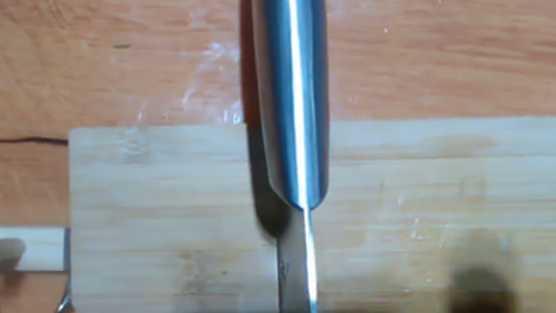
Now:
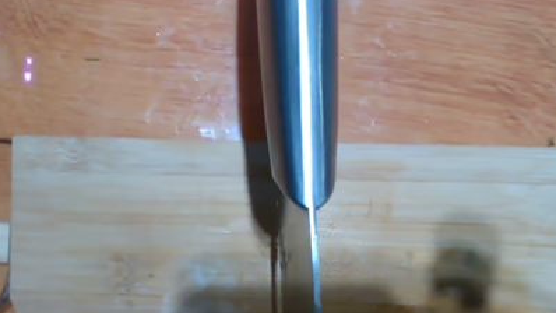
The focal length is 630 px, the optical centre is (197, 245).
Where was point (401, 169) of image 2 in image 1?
[467, 139]
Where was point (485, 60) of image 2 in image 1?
[543, 20]
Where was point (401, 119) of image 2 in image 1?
[459, 88]
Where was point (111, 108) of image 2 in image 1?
[145, 97]
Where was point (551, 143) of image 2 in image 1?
out of view
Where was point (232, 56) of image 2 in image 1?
hidden
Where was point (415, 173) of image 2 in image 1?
[482, 142]
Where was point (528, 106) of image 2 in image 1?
out of view
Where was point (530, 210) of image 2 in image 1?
out of view
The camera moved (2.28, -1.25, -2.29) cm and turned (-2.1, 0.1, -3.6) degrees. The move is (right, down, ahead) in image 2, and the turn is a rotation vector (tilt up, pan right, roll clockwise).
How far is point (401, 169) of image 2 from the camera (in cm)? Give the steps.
Same point in image 1: (467, 139)
Lens distortion: small
Corrected for the turn = (467, 139) rotated by (2.1, -0.1, 3.6) degrees = (474, 132)
Disparity in x = 474 - 401 = 73 px
Pixels from centre = 474 - 197 = 277 px
Depth = (focal length * move right - pixels from centre * move ahead) / disparity = (630 * 2.28 - 277 * (-2.29)) / 73 = (1436.4 - (-634.33)) / 73 = 2070.73 / 73 = 28.4 cm
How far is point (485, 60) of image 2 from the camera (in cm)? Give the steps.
Same point in image 1: (543, 20)
Lens distortion: small
Corrected for the turn = (543, 20) rotated by (2.1, -0.1, 3.6) degrees = (560, 16)
Disparity in x = 560 - 485 = 75 px
Pixels from centre = 560 - 197 = 363 px
Depth = (focal length * move right - pixels from centre * move ahead) / disparity = (630 * 2.28 - 363 * (-2.29)) / 75 = (1436.4 - (-831.27)) / 75 = 2267.67 / 75 = 30.2 cm
